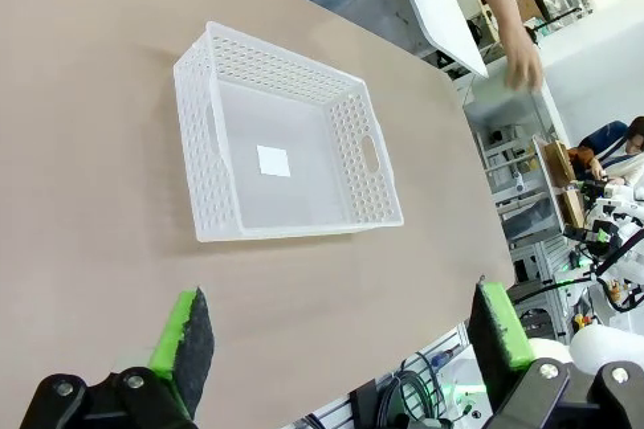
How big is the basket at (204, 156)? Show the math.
Real size: about 21.3 cm
Edge pixels: (273, 46), (300, 236)
Apparent size = sqrt((300 - 273)^2 + (236 - 46)^2) = 192 px
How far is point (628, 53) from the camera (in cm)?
404.9
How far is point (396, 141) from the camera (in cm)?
85.4
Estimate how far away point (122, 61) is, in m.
0.442
